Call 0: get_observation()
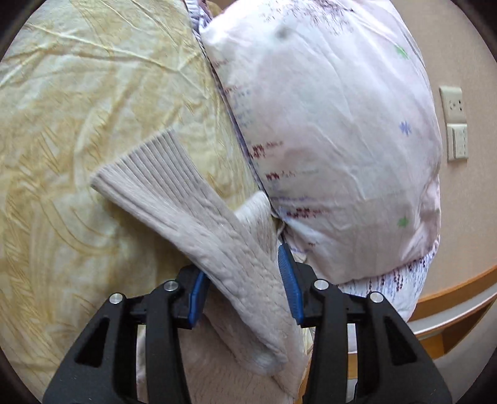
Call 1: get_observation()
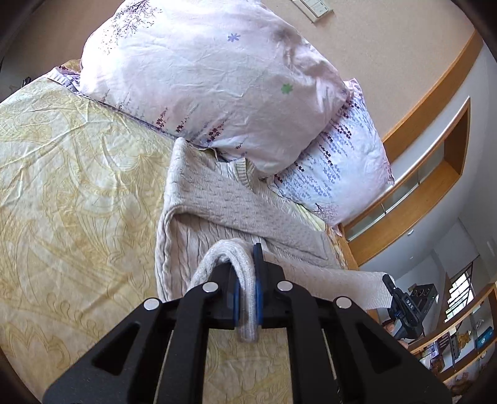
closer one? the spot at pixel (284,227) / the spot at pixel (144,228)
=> the spot at pixel (144,228)
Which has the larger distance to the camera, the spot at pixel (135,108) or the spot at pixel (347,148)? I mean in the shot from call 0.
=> the spot at pixel (347,148)
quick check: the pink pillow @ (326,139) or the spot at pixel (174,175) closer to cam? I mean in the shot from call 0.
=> the spot at pixel (174,175)
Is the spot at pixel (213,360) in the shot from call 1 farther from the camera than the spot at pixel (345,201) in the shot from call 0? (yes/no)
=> no
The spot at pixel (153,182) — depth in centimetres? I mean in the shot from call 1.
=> ~22.9 centimeters
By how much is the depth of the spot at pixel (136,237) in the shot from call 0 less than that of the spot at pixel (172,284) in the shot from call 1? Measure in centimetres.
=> 6.1 centimeters
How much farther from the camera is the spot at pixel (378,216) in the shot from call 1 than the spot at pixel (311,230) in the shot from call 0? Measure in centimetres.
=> 139.3 centimeters
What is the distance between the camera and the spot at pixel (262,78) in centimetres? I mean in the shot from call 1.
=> ~26.4 centimeters
